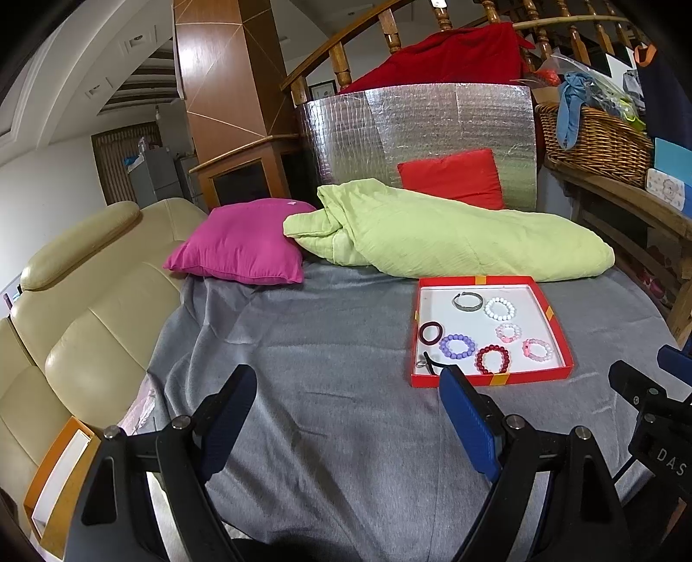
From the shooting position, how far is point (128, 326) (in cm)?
51.0

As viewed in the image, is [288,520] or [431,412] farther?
[431,412]

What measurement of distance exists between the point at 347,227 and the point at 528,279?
0.44 metres

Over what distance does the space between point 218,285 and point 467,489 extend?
71.3 centimetres

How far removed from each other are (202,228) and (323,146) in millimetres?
671

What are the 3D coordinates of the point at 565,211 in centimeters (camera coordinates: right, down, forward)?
(105.2, -40.8, 90.1)

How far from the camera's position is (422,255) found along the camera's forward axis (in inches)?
22.37

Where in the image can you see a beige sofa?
(87,302)

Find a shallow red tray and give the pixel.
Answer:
(488, 380)

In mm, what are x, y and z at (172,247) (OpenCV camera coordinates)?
(-619, -177, 790)

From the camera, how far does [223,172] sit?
0.96m

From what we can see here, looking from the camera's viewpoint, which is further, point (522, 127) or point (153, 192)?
point (153, 192)

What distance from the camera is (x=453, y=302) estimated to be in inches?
20.17

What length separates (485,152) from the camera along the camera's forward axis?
86.9 cm

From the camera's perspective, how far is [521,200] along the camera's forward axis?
0.92 m

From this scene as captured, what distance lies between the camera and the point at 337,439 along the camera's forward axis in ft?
1.08

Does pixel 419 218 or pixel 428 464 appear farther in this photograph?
pixel 419 218

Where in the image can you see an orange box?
(56, 479)

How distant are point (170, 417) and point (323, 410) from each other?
1.032 ft

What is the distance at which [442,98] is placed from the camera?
2.618ft
